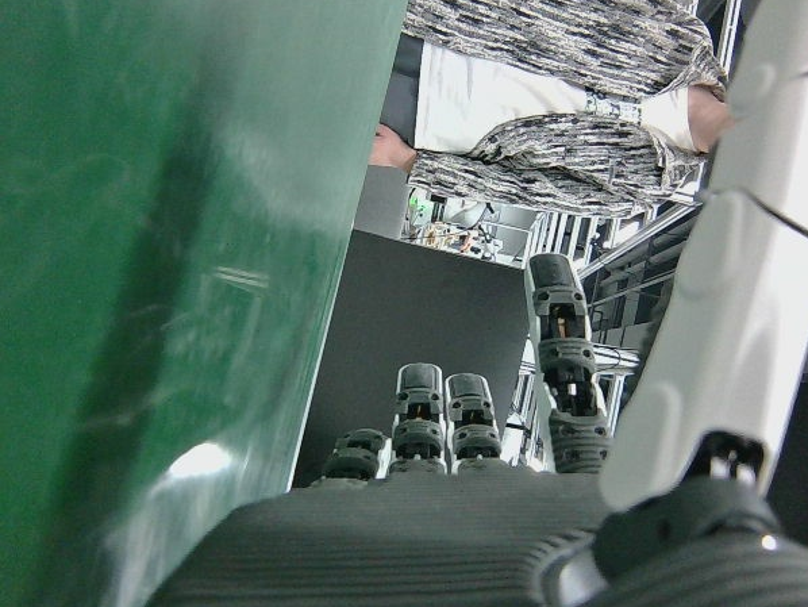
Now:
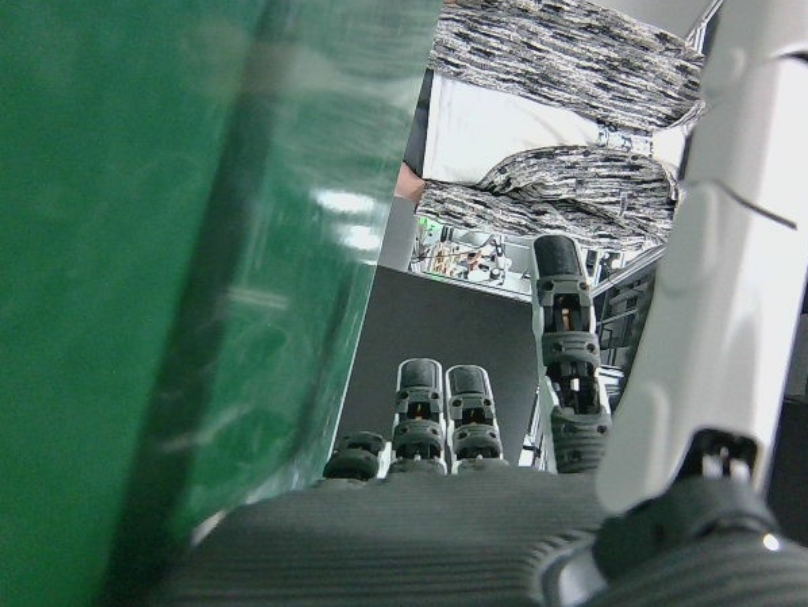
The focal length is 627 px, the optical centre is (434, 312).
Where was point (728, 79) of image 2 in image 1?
moved
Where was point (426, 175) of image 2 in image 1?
[418, 144]
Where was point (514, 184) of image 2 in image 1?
[504, 153]
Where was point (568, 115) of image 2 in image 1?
[556, 83]
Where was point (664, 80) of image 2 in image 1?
[654, 45]
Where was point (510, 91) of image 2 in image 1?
[498, 59]
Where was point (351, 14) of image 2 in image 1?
out of view
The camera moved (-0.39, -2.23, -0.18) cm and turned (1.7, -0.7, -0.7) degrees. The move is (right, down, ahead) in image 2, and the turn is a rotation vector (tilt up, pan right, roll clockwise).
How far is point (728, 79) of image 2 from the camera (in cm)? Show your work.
Same point in image 1: it moved, so can't triangulate
Depth ≈ 8.8 cm
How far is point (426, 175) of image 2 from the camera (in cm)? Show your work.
Same point in image 1: (418, 144)
Lens distortion: small
Corrected for the turn = (418, 144) rotated by (-1.7, 0.7, 0.7) degrees = (428, 164)
Parallax in y = 164 - 175 = -11 px
Pixels from centre = 164 - 312 = -148 px
Depth = (focal length * move down - pixels from centre * move ahead) / parallax = (627 * (-2.23) - (-148) * (-0.18)) / (-11) = (-1398.21 - 26.64) / (-11) = -1424.85 / (-11) = 129.5 cm
